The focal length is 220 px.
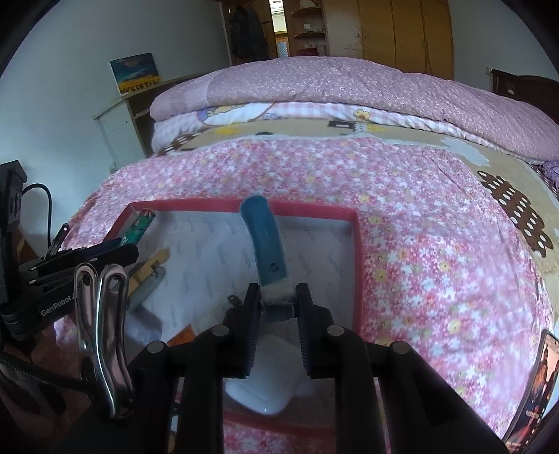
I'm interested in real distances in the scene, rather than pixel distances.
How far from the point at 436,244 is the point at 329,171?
193 millimetres

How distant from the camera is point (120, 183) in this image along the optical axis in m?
0.395

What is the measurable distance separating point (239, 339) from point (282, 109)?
2.105ft

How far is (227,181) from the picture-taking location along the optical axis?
0.311 metres

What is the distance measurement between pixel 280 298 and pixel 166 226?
0.191 meters

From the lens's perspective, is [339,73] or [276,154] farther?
[339,73]

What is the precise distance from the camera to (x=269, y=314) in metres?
0.113

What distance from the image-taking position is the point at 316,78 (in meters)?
0.487

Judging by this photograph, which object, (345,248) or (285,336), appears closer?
(285,336)

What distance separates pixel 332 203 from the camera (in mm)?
249

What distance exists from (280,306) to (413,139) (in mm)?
561

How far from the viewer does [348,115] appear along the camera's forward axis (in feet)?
1.739

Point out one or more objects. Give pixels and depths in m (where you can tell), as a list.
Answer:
- blue curved handle (266, 241): 0.126 m
- card (538, 384)

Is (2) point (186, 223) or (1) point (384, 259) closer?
(1) point (384, 259)

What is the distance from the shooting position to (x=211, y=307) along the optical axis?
168mm

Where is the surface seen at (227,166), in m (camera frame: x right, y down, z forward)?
(-0.085, -0.113, 0.336)

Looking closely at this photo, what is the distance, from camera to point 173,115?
0.638m

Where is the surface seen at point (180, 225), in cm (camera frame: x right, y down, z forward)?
(-11.7, -1.1, 23.3)
